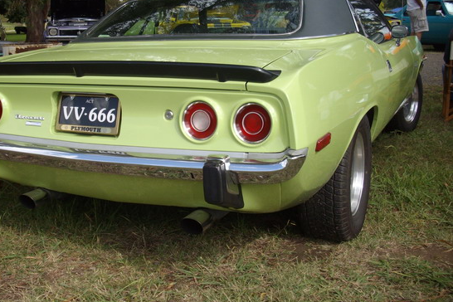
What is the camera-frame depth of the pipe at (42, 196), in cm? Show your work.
Edges: (24, 206), (62, 192)
Real span across the view ≈ 18.7 cm
Span in pixels = √((62 − 24)² + (206 − 192)²) = 40 px
Focal length ≈ 580 px
Distance from the camera = focal length × real span / span in pixels = 580 × 18.7 / 40 = 271.1 cm
